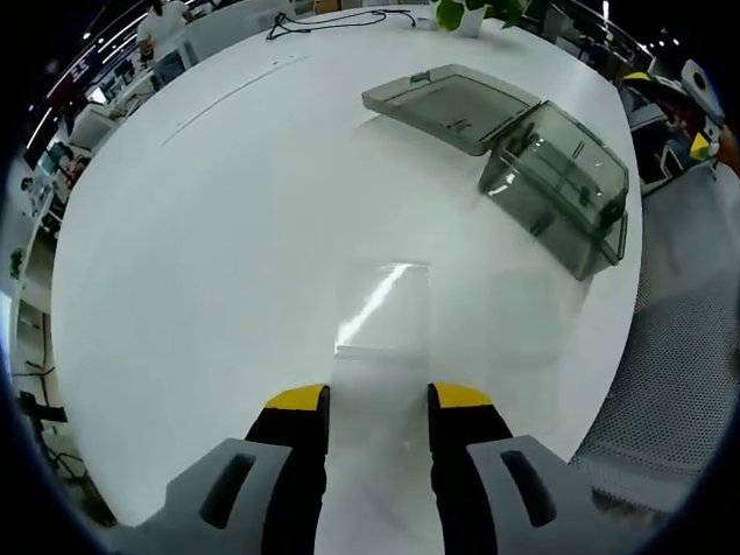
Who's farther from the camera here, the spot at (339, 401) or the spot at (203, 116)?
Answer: spot at (203, 116)
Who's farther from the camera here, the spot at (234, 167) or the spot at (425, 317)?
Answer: spot at (234, 167)
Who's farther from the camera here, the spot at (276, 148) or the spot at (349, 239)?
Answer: spot at (276, 148)
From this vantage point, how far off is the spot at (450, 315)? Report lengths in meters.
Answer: 0.135
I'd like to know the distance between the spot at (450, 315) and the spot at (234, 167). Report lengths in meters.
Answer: 0.216
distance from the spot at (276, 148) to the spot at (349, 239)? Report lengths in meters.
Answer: 0.122
